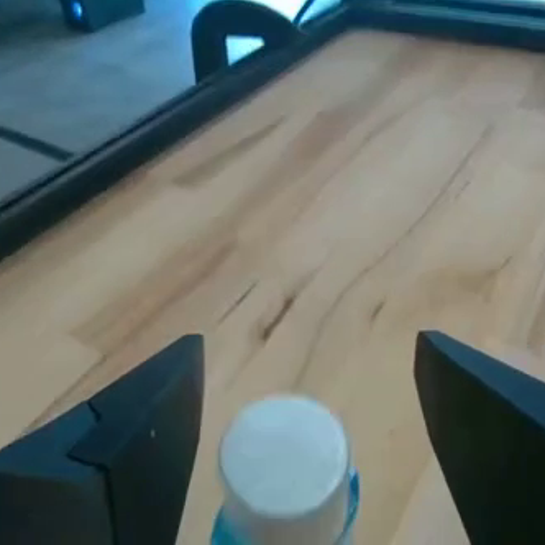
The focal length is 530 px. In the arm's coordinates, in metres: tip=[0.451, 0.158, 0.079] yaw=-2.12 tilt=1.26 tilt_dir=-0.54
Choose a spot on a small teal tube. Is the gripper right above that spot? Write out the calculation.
Small teal tube: at (289, 463)
Going straight down, the gripper lands at: (318, 539)
Error right in the picture ~ -0.006 m
Error up in the picture ~ -0.027 m, after correcting for the viewing angle (in raw pixels, the point is above the landing spot)
Picture right, in the arm's axes = (cos(yaw), sin(yaw)) = (cos(-2.12), sin(-2.12)) = (-0.522, -0.853)
Picture up, in the arm's axes = (-sin(yaw), cos(yaw)) = (0.853, -0.522)
Move = error right * picture right + error up * picture up = -0.006 * (-0.522, -0.853) + (-0.027) * (0.853, -0.522) = (-0.020, 0.019) m
Target = tip + move = (0.451, 0.158) + (-0.020, 0.019) = (0.431, 0.177) m
Distance to move = sqrt((-0.020)**2 + 0.019**2) = 0.028 m
Lined up (within 0.02 m)? 0.028 >= 0.02, so no
